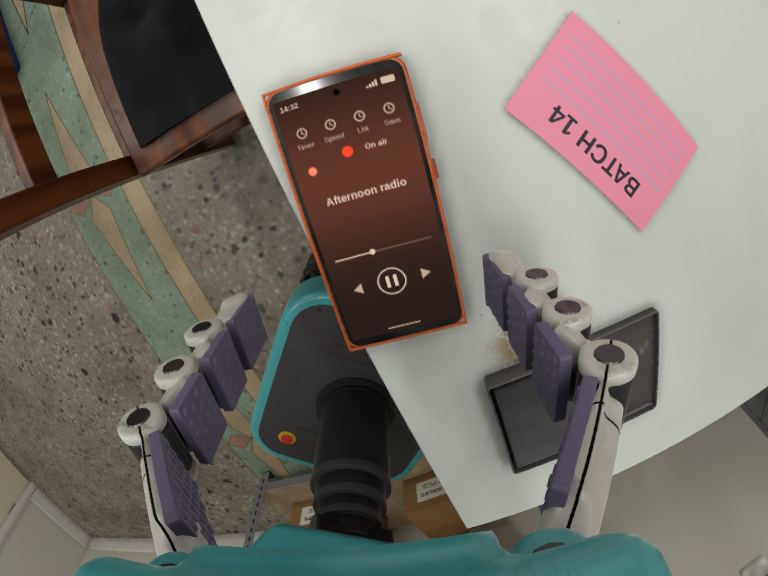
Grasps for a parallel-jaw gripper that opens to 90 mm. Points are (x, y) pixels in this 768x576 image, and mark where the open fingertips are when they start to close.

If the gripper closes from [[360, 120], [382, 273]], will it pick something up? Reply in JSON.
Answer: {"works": false, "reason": "too_narrow"}

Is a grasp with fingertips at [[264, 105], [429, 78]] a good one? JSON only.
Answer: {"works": false, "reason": "off_balance"}

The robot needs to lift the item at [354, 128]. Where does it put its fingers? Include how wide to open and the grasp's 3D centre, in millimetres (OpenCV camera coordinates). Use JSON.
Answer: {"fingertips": [[298, 233], [450, 192]], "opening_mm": 90, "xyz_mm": [-6, -43, 223]}

